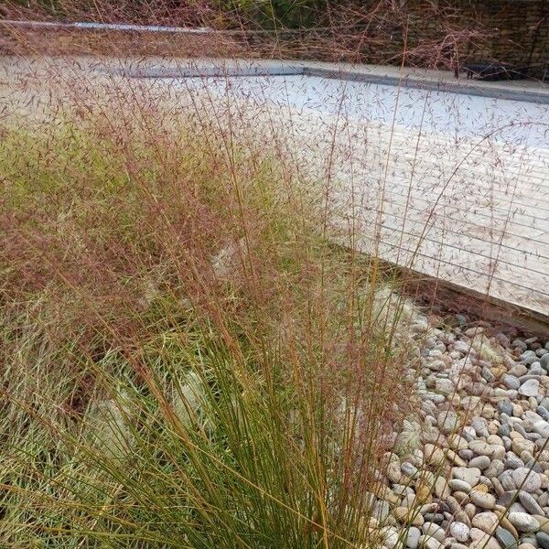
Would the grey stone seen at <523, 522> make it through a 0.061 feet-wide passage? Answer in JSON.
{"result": false}
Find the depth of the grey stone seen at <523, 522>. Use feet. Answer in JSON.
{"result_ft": 7}
